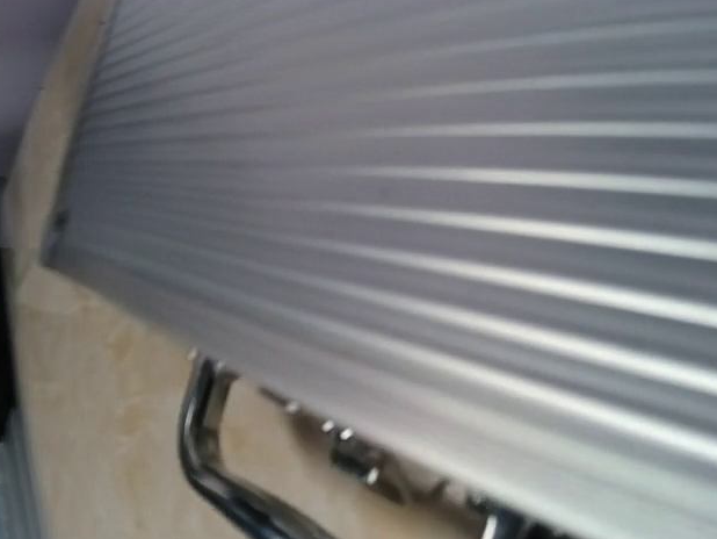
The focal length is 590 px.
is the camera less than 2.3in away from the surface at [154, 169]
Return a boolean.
False
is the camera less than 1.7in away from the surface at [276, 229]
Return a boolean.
False
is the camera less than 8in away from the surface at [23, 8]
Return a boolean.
False
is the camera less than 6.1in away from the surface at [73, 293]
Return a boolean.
False
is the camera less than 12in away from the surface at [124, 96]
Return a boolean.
True
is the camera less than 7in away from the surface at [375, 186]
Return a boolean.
True
